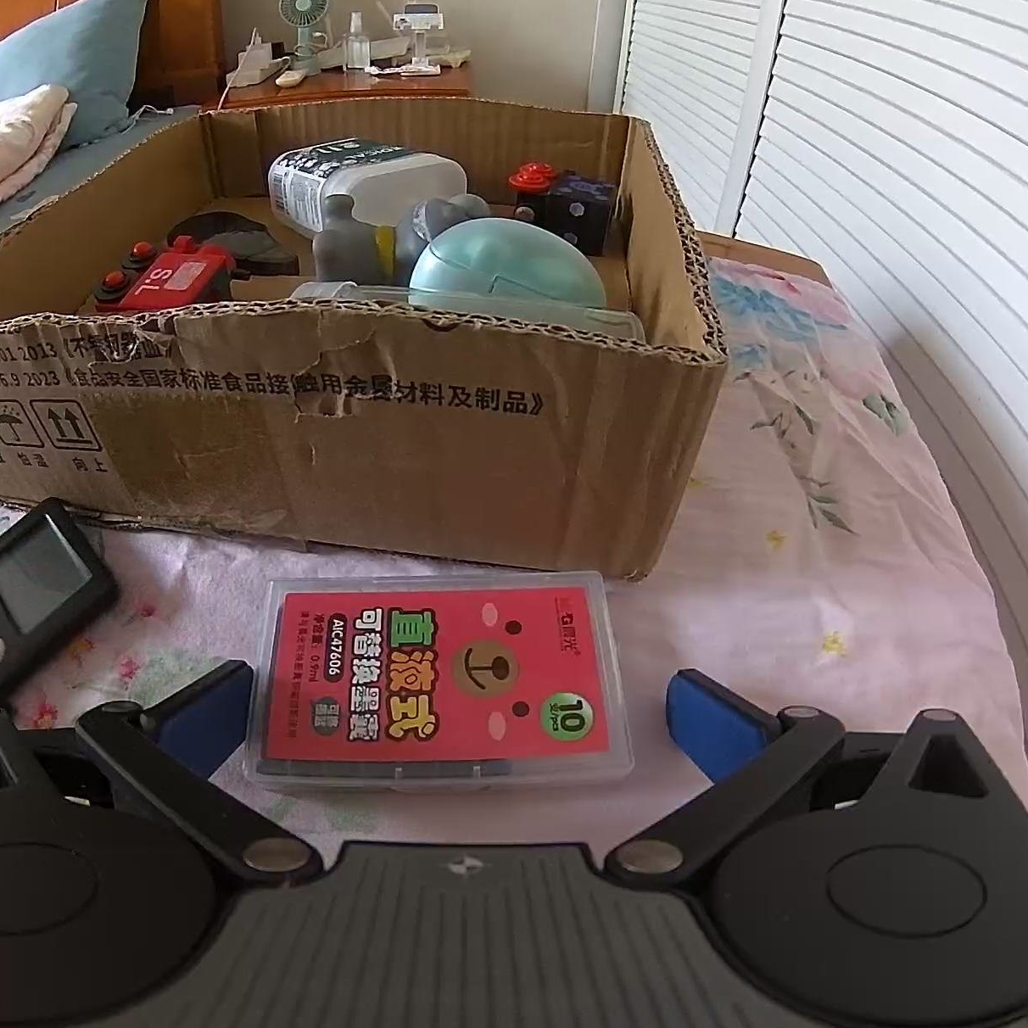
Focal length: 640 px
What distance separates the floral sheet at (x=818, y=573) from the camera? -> 17.1 centimetres
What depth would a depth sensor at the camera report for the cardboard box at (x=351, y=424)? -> 13.5 centimetres
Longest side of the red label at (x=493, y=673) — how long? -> 7.6 centimetres
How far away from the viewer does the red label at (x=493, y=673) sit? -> 14.3 centimetres
